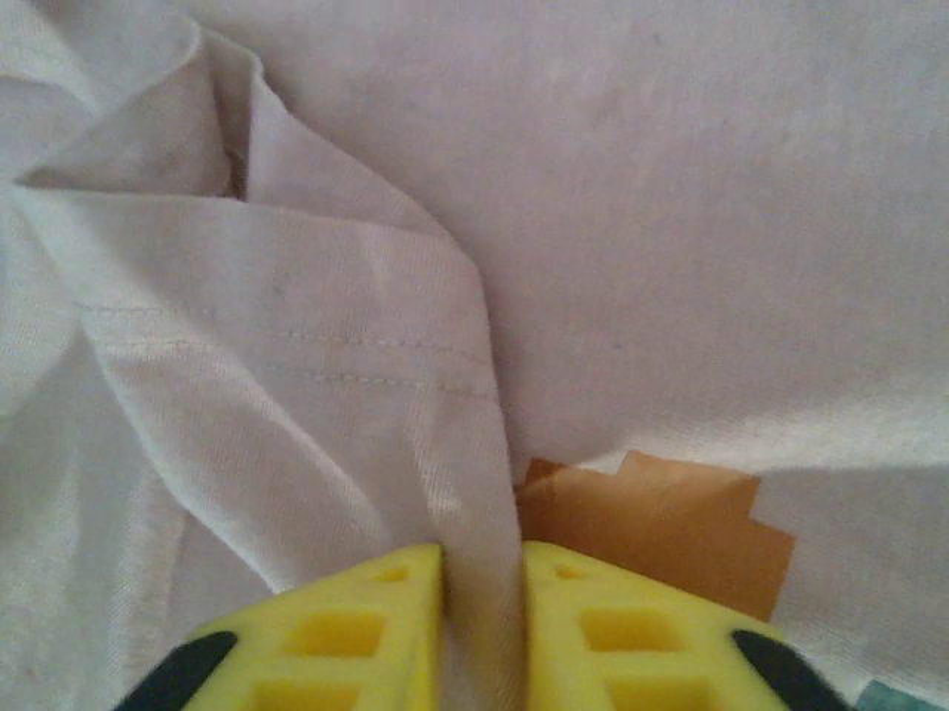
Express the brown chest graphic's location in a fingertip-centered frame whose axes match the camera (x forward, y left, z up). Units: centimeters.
(0.3, -2.8, 0.6)

